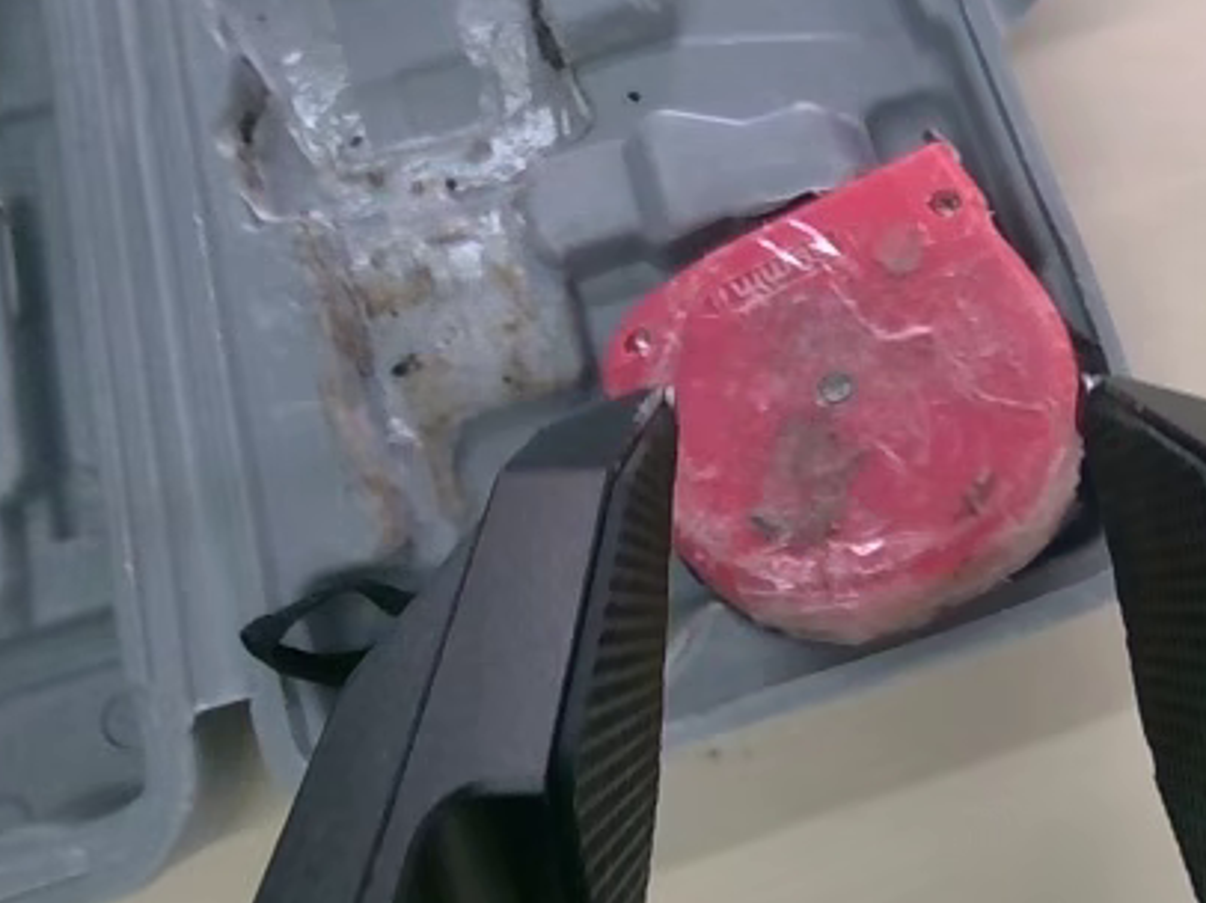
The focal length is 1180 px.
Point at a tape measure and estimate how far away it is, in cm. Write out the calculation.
Position in the image: (856, 399)
Edges: (759, 227), (959, 605)
Size in the image = √((959 − 759)² + (605 − 227)²) = 428 px
Physical size ≈ 5.7 cm
Depth = focal length × physical size / size in the image = 1180 × 5.7 / 428 = 15.7 cm
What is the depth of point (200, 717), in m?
0.152
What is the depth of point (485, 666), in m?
0.062
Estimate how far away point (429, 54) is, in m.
0.193
